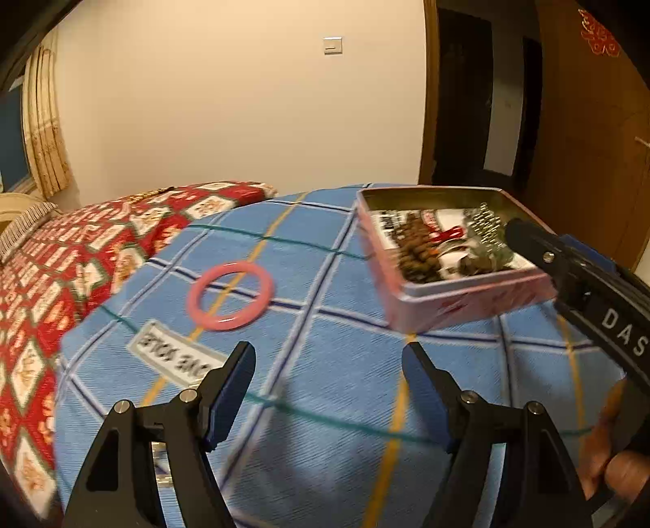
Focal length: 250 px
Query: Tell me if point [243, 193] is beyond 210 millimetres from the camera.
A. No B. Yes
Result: B
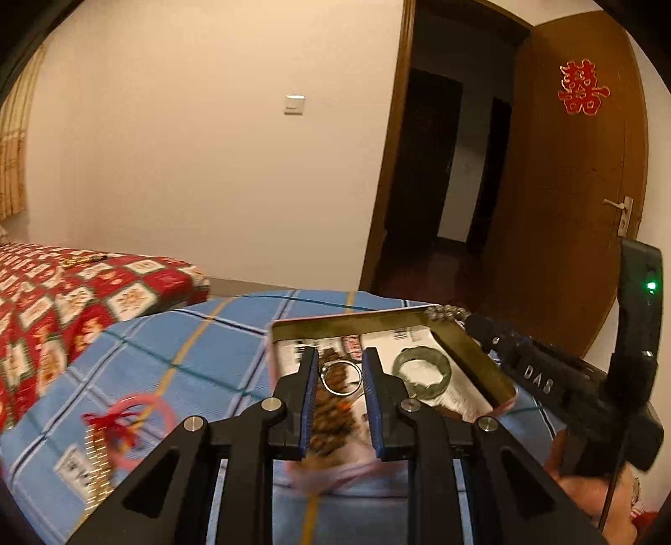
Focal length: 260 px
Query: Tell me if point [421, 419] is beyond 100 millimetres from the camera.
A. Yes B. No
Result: B
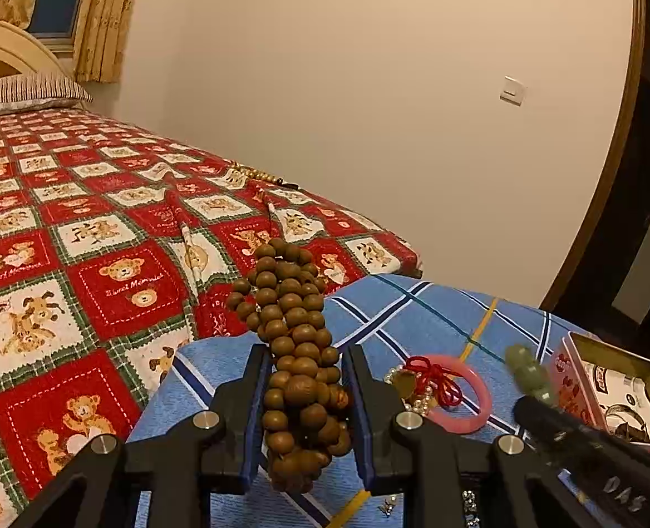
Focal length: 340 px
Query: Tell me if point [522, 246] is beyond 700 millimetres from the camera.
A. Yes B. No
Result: A
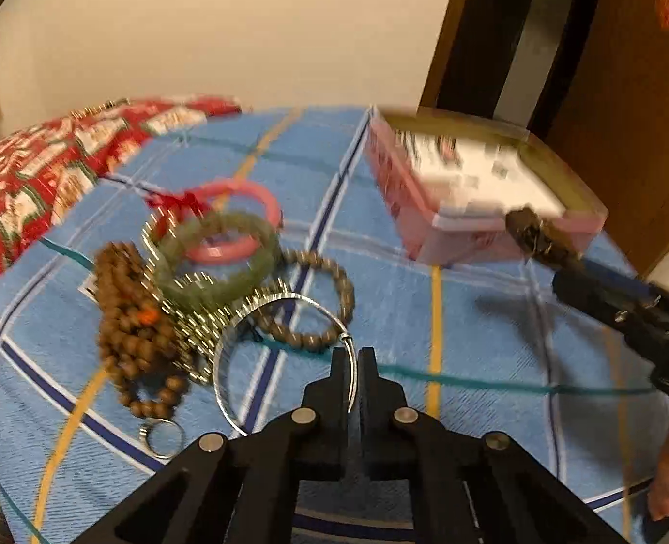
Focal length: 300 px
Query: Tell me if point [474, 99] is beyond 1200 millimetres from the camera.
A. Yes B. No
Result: A
